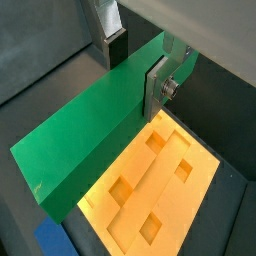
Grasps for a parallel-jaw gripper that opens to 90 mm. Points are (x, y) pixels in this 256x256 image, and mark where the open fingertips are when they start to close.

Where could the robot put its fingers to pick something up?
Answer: [[127, 153], [149, 179]]

